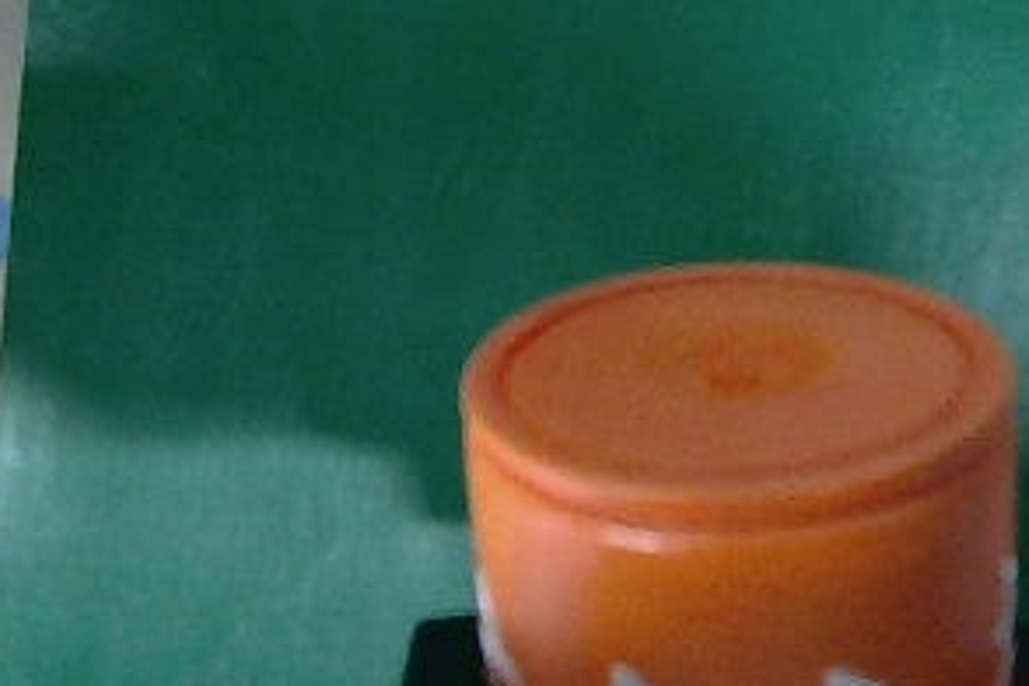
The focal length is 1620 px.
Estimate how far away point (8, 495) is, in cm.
18.3
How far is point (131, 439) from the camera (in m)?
0.183
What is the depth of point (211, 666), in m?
0.187
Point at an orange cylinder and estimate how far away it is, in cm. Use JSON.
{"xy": [747, 463], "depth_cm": 12.5}
